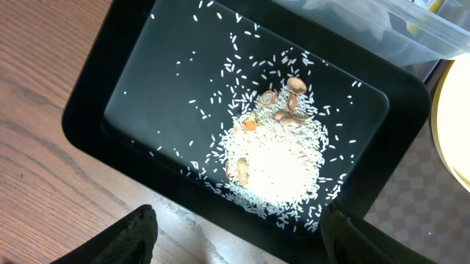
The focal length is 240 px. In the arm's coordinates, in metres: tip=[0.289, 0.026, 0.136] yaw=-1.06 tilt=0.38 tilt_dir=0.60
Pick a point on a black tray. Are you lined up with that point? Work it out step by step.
Black tray: pixel (118, 112)
Where the gripper would land: (240, 155)
Offset right in the image ≈ -0.127 m
Offset up in the image ≈ 0.041 m
Image right, in the arm's axes = (cos(yaw), sin(yaw)) = (cos(-1.06), sin(-1.06)) = (0.489, -0.872)
Image up, in the arm's axes = (-sin(yaw), cos(yaw)) = (0.872, 0.489)
Move = offset right × image right + offset up × image up = -0.127 × (0.489, -0.872) + 0.041 × (0.872, 0.489) = (-0.026, 0.131) m
New position = tip + move = (0.289, 0.026) + (-0.026, 0.131) = (0.263, 0.157) m
Distance to move = √((-0.026)² + 0.131²) = 0.134 m
Lined up (within 0.02 m)? 0.134 ≥ 0.02, so no
